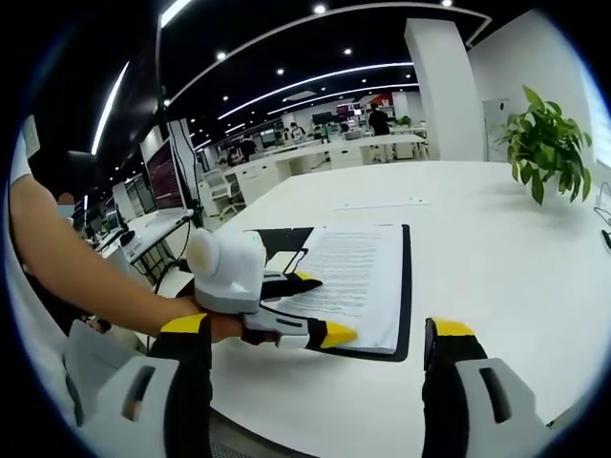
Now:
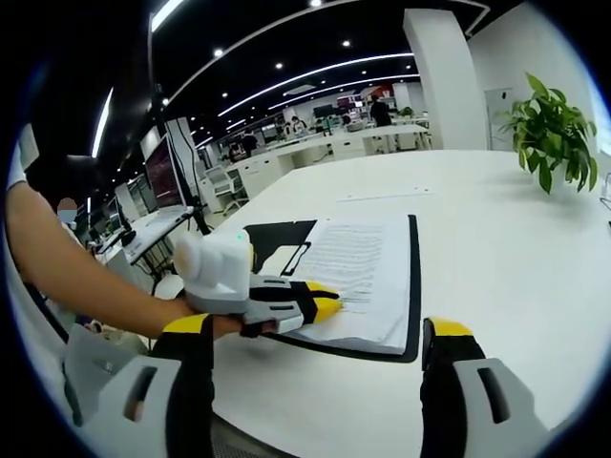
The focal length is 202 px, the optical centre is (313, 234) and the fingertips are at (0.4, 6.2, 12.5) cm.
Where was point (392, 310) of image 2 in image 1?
[385, 313]
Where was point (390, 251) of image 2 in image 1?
[384, 258]
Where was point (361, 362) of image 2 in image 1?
[357, 361]
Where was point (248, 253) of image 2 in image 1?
[262, 254]
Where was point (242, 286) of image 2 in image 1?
[254, 286]
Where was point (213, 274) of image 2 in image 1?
[229, 272]
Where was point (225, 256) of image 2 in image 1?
[242, 254]
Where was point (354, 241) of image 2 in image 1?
[350, 248]
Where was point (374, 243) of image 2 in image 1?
[369, 251]
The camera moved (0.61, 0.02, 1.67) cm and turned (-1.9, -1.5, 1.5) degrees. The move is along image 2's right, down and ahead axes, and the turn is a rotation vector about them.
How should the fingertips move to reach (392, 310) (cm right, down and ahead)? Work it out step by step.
Match in image 1: (385, 313)
Lens distortion: small
With the camera's turn undone = (385, 313) rotated by (1.9, 1.5, -1.5) degrees = (392, 304)
Disparity in y = 304 - 310 = -6 px, too small to triangulate
Estimated depth ~ 21.9 cm
Right of the camera ~ 9.6 cm
Down from the camera ~ 9.3 cm
Offset = (right, down, depth) - fingertips = (9.6, 9.3, 21.9) - (0.4, 6.2, 12.5) = (9.2, 3.1, 9.4) cm
Is that point where the fingertips would close? no
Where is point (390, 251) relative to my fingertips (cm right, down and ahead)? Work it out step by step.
Match in image 1: (384, 258)
Lens distortion: small
With the camera's turn undone = (384, 258) rotated by (1.9, 1.5, -1.5) degrees = (390, 249)
Disparity in y = 249 - 251 = -2 px, too small to triangulate
Estimated depth ~ 31.4 cm
Right of the camera ~ 12.7 cm
Down from the camera ~ 2.8 cm
Offset = (right, down, depth) - fingertips = (12.7, 2.8, 31.4) - (0.4, 6.2, 12.5) = (12.3, -3.4, 18.9) cm
Is that point where the fingertips would close? no
